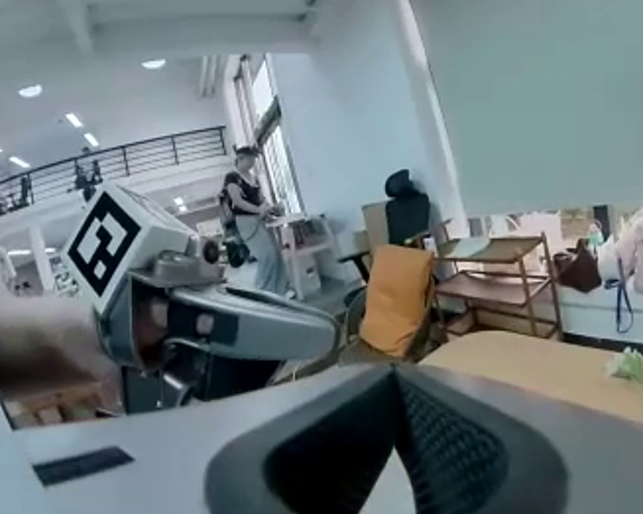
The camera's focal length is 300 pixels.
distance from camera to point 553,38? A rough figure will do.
92 cm.
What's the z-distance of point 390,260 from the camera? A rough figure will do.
142 cm.
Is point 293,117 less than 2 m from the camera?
No.
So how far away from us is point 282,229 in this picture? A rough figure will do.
283 cm.
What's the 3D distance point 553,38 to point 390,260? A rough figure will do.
142 cm.
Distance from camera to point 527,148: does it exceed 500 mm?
Yes.
